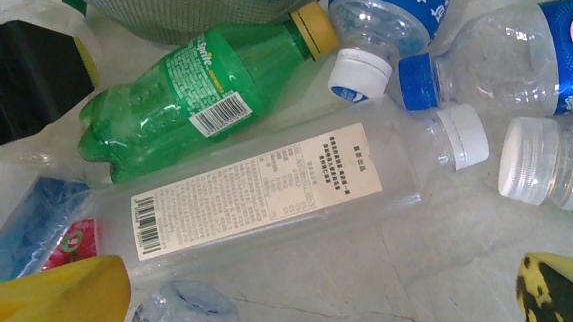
Q1. To get the white-capped bottle at (569, 167) out of the picture by the longest sideways route, do I slide it right or left?
A1. left

Q2. Is the white-capped bottle at (569, 167) closer to the image's left edge than to its right edge?
A2. no

Q3. If the green Sprite bottle at (191, 101) slid straight toward the gripper, which way would it move across this image, left or right?
A3. right

Q4. If I drag the green Sprite bottle at (191, 101) straight away from the Pepsi bottle at (540, 55), which way does it move in the image, left or right?
A4. left

